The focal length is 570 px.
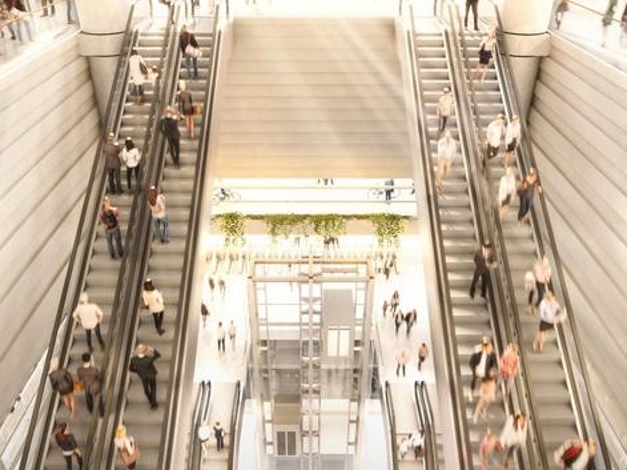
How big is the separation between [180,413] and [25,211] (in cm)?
444

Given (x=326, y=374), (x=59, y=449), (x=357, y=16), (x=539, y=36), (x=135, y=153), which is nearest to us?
(x=59, y=449)

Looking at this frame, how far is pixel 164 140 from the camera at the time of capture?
10.4 meters

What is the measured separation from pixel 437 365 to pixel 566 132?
5.37 meters

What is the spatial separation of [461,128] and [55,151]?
24.7 feet

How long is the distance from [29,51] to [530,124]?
10.1 meters

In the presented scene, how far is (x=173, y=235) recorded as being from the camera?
31.6ft

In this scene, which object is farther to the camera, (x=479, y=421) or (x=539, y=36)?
(x=539, y=36)

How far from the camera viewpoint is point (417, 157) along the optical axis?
1054 cm

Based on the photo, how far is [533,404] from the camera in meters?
6.97

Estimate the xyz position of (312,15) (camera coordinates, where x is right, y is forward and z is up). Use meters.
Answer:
(-0.03, 13.71, 5.37)

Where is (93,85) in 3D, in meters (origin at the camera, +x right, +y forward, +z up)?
(-4.71, 12.28, 3.21)

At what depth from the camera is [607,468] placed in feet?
23.0

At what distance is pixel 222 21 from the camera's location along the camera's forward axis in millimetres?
12923

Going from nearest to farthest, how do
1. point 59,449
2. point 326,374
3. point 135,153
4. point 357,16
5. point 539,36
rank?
point 59,449, point 135,153, point 539,36, point 357,16, point 326,374

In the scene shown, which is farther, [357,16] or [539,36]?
[357,16]

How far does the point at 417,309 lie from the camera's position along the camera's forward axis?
17.7 m

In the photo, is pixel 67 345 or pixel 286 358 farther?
pixel 286 358

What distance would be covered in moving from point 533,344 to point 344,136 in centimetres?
914

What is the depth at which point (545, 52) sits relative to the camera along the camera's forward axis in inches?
450

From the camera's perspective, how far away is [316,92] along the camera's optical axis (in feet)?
49.2

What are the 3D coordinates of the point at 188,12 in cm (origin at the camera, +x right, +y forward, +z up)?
(-292, 1324, 521)

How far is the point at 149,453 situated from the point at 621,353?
6960 millimetres
